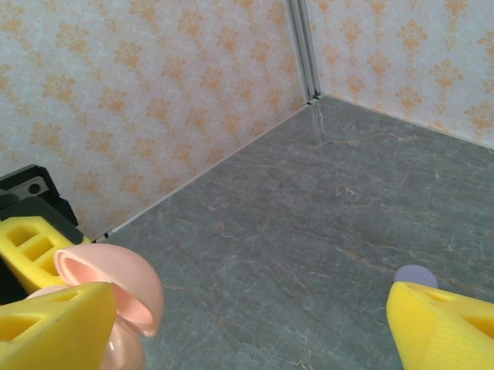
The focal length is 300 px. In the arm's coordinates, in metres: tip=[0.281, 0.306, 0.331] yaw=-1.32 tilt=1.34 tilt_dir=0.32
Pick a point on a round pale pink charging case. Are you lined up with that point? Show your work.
Round pale pink charging case: at (81, 264)
Where the gripper would land, going straight down: below the picture
Gap right in the picture ≈ -0.056 m
Gap up in the picture ≈ 0.012 m
Picture right, in the arm's axes = (cos(yaw), sin(yaw)) = (cos(-1.32), sin(-1.32)) = (0.248, -0.969)
Picture up, in the arm's axes = (-sin(yaw), cos(yaw)) = (0.969, 0.248)
Move = gap right · picture right + gap up · picture up = -0.056 · (0.248, -0.969) + 0.012 · (0.969, 0.248) = (-0.002, 0.057) m
Target = tip + move = (0.281, 0.306) + (-0.002, 0.057) = (0.279, 0.363) m
Distance to move = √((-0.002)² + 0.057²) = 0.057 m
Lined up (within 0.02 m)? 0.057 ≥ 0.02, so no
